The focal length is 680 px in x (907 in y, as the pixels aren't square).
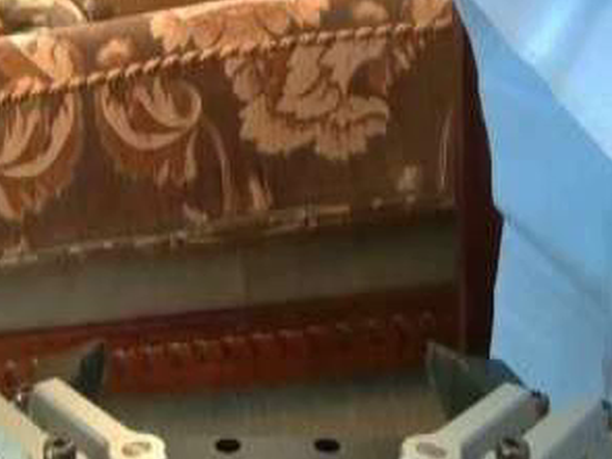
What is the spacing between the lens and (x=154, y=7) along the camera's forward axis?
1.584 meters

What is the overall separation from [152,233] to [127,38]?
0.625 feet

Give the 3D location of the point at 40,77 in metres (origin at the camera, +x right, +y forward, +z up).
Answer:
(-0.337, 0.811, 0.143)

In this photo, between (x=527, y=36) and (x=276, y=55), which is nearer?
(x=527, y=36)

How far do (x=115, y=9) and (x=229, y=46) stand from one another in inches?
33.85

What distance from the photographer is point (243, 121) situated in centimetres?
82.8

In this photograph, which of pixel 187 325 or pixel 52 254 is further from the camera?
pixel 187 325

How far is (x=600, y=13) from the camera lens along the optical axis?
185 mm

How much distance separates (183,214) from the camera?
832 mm

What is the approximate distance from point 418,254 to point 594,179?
0.746 metres

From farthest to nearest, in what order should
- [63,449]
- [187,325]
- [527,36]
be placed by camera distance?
[187,325]
[527,36]
[63,449]

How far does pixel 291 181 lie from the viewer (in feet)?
2.754

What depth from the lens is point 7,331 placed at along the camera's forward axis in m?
0.931

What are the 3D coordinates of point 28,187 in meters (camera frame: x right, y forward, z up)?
(-0.350, 0.811, 0.038)

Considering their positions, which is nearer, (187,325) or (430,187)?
(430,187)

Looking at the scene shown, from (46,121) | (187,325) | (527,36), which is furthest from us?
(187,325)

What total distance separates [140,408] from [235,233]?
356mm

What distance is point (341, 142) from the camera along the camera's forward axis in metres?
0.842

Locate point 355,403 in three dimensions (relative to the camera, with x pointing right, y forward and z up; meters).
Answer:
(0.070, 1.063, -0.195)

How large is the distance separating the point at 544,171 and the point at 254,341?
73.3 cm

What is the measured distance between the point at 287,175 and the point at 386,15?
199 millimetres

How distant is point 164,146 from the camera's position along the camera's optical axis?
32.34 inches

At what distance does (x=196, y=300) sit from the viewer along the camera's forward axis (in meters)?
0.951
